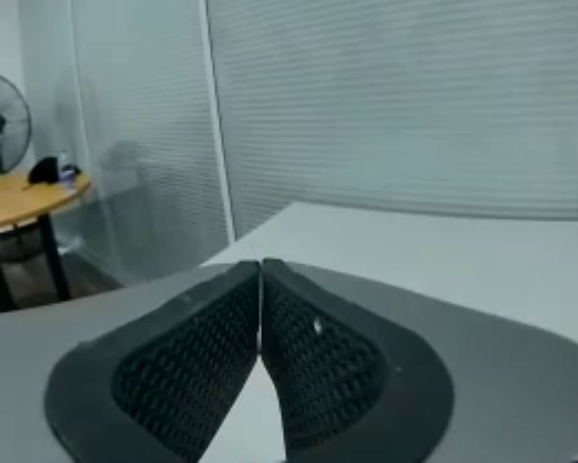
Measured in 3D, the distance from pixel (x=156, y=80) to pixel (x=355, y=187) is 34.4 inches.
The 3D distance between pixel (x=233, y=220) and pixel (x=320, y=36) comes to 28.0 inches.
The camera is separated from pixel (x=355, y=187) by 36.7 inches.
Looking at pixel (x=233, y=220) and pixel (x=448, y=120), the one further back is pixel (x=233, y=220).
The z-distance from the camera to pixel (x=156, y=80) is 45.7 inches.
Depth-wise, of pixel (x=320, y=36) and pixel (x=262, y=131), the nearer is pixel (x=320, y=36).
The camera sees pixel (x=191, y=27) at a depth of 38.0 inches.
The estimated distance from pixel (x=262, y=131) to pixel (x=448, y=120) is 21.4 inches.
